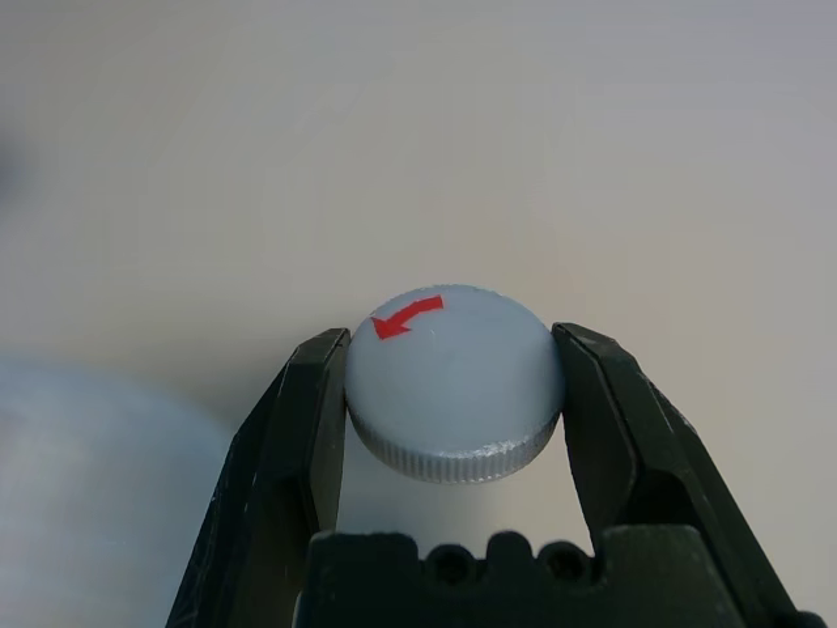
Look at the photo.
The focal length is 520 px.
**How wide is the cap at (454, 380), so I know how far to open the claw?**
0.047 m

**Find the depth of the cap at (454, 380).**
0.111 m

